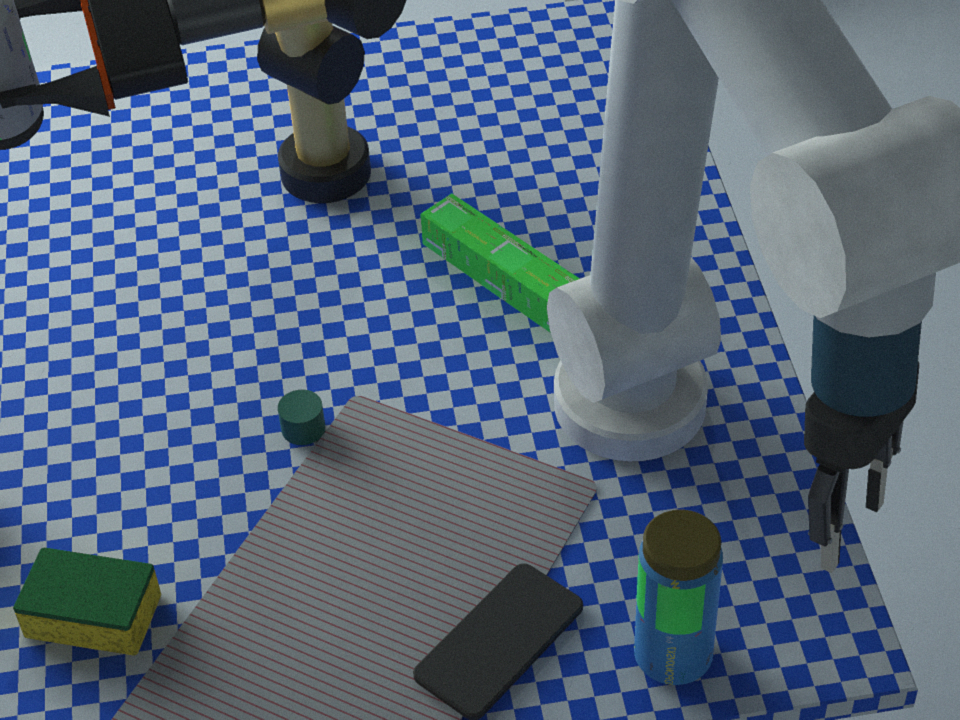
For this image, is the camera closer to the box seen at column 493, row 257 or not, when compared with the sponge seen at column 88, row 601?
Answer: No.
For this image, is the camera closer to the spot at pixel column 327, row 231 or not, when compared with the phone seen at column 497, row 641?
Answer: No.
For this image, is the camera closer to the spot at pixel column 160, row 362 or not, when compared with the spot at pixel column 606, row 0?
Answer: Yes.
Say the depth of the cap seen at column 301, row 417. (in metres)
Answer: The cap seen at column 301, row 417 sits about 1.55 m away.
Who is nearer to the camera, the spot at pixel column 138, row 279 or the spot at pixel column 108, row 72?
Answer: The spot at pixel column 108, row 72 is closer.
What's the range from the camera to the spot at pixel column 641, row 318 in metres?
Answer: Close to 1.45 m.
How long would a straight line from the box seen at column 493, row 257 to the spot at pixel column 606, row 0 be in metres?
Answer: 0.47 m or so.
